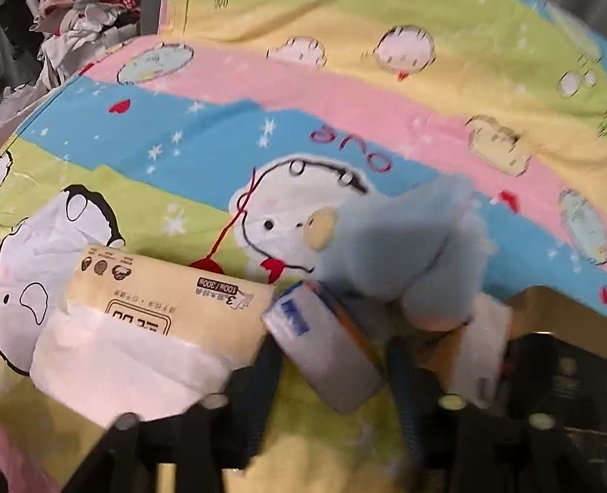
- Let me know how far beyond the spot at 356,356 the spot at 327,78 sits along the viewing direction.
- 202 millimetres
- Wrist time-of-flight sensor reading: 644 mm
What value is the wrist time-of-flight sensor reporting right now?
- The wrist time-of-flight sensor is reporting 644 mm.
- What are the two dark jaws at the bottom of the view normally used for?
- They are normally used for gripping and picking up objects.
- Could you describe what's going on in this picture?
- A dark gripper is reaching over a colorful fabric with striped bands and cartoon characters, with a small box between its jaws. Around it lie a soft plastic-wrapped pack, a plush toy and a dark box. Some crumpled cloth is visible in the top left corner.
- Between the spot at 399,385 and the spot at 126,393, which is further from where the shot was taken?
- The spot at 126,393
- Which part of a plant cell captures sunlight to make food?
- The chloroplast
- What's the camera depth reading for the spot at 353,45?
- 323 millimetres
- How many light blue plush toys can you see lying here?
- There is one light blue plush toy.
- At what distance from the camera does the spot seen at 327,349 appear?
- 108 millimetres
